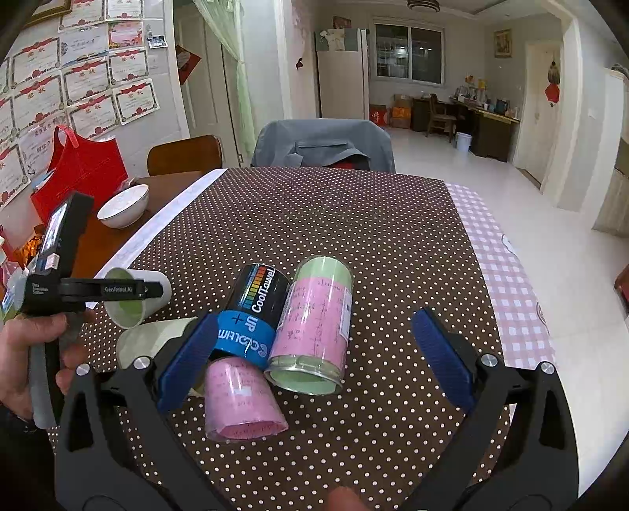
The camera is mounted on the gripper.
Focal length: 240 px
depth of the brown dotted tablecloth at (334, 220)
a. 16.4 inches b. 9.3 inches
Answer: a
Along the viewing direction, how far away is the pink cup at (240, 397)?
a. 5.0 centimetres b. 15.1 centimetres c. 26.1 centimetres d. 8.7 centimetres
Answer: b
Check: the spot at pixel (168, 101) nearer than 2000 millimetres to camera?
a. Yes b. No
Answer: a
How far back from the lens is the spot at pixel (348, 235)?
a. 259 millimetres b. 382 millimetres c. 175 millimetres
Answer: b
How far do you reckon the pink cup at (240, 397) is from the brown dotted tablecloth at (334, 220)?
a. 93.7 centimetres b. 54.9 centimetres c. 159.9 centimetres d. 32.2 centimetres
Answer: d
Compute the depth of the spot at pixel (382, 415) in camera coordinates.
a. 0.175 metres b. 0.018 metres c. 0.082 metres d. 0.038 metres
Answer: a
